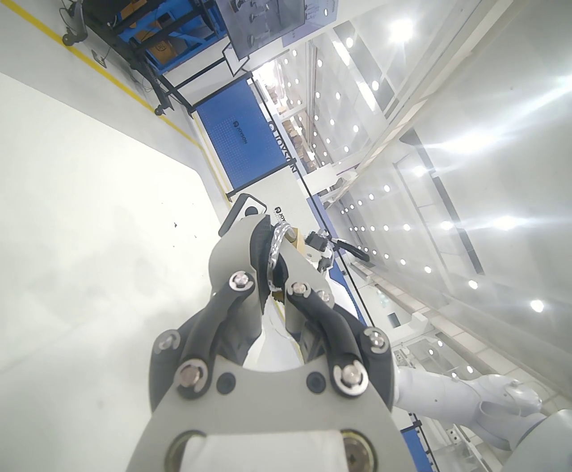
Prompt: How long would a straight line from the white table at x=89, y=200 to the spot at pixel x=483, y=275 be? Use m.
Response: approximately 5.2 metres

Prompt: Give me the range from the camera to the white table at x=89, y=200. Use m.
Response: approximately 0.3 metres

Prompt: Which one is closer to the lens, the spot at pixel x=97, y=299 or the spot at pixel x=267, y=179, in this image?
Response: the spot at pixel x=97, y=299

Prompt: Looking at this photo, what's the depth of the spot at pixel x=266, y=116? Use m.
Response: approximately 3.3 metres

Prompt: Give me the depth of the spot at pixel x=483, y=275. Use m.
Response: approximately 3.6 metres

